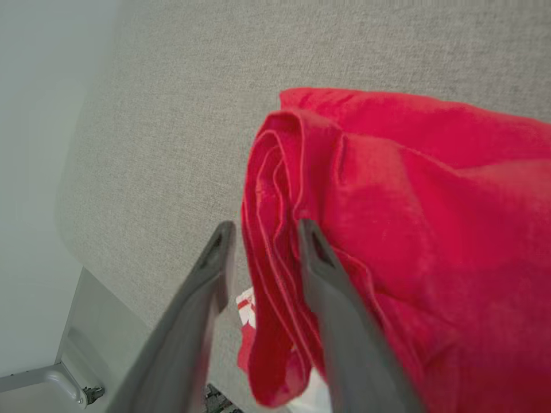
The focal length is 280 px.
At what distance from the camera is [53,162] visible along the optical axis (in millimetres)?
477

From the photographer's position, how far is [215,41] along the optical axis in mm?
244

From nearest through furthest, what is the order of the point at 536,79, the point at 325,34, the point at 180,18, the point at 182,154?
the point at 536,79, the point at 325,34, the point at 182,154, the point at 180,18

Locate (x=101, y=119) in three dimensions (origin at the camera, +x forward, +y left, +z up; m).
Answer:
(0.324, 0.211, 0.106)

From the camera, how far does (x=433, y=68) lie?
151mm

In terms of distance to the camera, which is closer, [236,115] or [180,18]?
[236,115]

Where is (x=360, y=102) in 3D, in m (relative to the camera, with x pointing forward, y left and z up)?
(0.153, -0.046, 0.056)

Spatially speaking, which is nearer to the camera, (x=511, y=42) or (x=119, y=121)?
(x=511, y=42)

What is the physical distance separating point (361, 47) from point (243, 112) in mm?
88

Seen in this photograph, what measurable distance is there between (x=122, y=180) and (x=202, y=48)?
15.0cm

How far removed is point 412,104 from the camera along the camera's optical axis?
5.80 inches

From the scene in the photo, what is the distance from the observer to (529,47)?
5.21 inches

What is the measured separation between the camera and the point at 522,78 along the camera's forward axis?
0.431 feet

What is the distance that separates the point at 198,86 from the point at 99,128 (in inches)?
6.53

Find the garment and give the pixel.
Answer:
[434,201]

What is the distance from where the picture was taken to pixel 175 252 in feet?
0.730

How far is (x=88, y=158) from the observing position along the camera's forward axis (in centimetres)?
32.2

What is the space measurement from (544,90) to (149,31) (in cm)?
35.6
